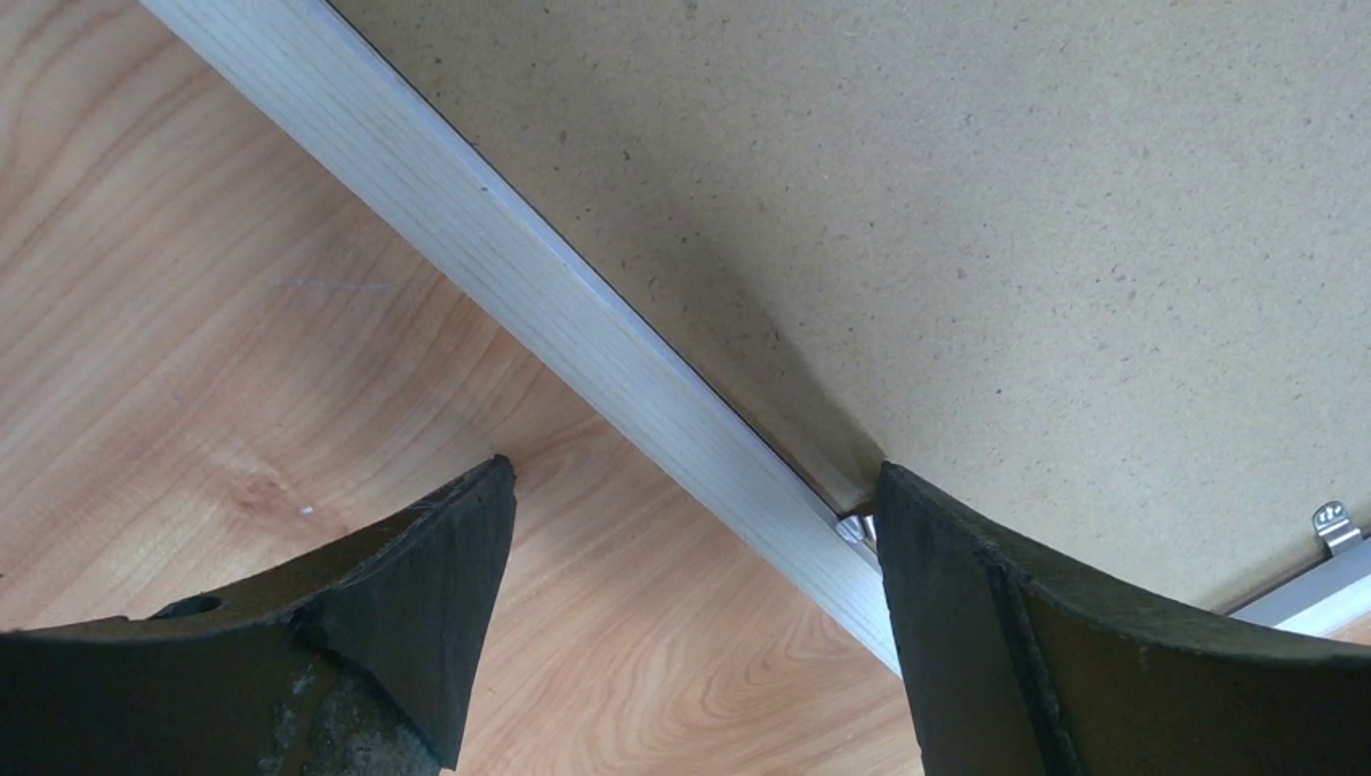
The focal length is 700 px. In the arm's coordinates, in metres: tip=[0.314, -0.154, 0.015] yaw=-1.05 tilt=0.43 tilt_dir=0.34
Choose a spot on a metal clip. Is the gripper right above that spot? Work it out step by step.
Metal clip: at (1334, 529)
Spot straight below the gripper: (690, 469)
Error right in the image ~ 0.180 m
Error up in the image ~ -0.033 m
Image right, in the arm's axes = (cos(yaw), sin(yaw)) = (cos(-1.05), sin(-1.05)) = (0.498, -0.867)
Image up, in the arm's axes = (-sin(yaw), cos(yaw)) = (0.867, 0.498)
Move = error right * image right + error up * image up = 0.180 * (0.498, -0.867) + (-0.033) * (0.867, 0.498) = (0.061, -0.172) m
Target = tip + move = (0.314, -0.154) + (0.061, -0.172) = (0.375, -0.326) m
Distance to move = sqrt(0.061**2 + (-0.172)**2) = 0.182 m
Lined up (within 0.02 m)? 0.182 >= 0.02, so no
